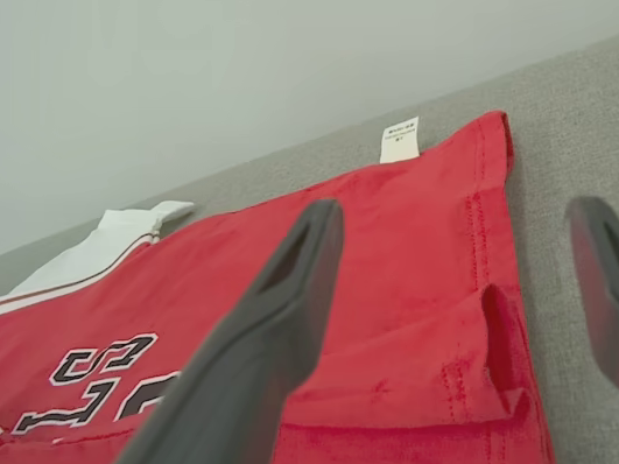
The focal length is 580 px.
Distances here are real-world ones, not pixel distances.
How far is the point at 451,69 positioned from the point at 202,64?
25.4 centimetres

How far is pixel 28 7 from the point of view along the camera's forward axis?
60.9 cm

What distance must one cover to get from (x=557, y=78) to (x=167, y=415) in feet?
1.141

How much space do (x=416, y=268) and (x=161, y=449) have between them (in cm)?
20.2

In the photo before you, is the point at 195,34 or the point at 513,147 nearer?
the point at 513,147

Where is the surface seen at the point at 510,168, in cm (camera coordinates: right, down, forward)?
(10.5, -3.3, 29.0)

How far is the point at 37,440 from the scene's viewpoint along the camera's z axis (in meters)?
0.341

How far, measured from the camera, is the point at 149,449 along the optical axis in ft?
0.235

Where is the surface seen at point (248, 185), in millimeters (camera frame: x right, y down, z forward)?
(-44, -36, 453)

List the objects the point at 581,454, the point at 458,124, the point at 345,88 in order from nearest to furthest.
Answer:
the point at 581,454 < the point at 458,124 < the point at 345,88

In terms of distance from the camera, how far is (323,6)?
0.526 metres

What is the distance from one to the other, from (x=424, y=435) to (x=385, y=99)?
1.405 feet

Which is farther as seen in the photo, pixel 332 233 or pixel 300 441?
pixel 300 441

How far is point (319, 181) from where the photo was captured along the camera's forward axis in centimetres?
39.7

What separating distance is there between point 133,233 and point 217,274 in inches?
5.36

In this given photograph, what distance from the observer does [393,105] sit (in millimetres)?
578

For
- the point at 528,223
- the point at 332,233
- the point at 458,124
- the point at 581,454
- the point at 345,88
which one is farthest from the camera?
the point at 345,88

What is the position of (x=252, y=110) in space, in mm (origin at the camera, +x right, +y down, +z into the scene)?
(-59, -130, 628)

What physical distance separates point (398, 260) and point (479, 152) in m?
0.073

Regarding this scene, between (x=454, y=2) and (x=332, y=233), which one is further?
(x=454, y=2)

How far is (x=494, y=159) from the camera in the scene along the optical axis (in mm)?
278

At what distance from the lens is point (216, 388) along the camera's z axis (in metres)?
0.078

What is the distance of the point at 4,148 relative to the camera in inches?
29.59
